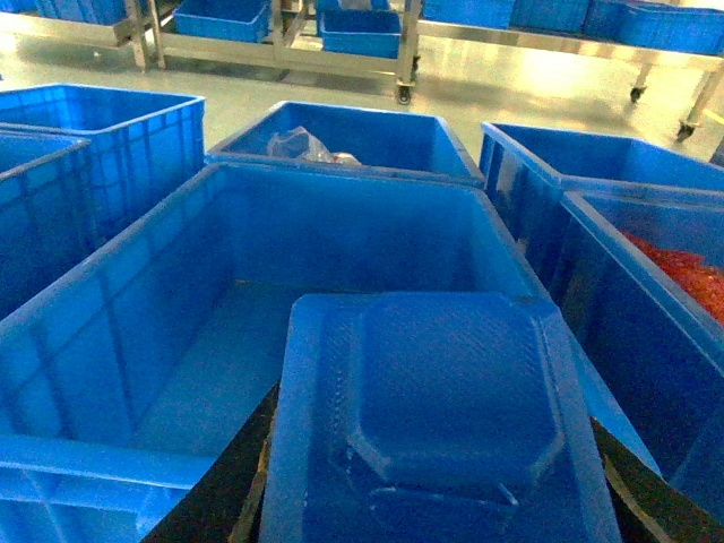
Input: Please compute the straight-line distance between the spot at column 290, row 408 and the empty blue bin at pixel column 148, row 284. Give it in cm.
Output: About 34 cm.
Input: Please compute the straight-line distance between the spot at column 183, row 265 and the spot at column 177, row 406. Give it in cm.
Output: About 13 cm.
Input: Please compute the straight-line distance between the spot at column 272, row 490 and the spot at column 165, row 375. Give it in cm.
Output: About 40 cm.
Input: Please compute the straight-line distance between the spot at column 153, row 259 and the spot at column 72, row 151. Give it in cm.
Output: About 27 cm.
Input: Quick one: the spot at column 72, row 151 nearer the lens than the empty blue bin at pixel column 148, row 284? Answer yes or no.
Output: No.
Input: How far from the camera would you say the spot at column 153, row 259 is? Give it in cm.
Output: I'd say 37 cm.
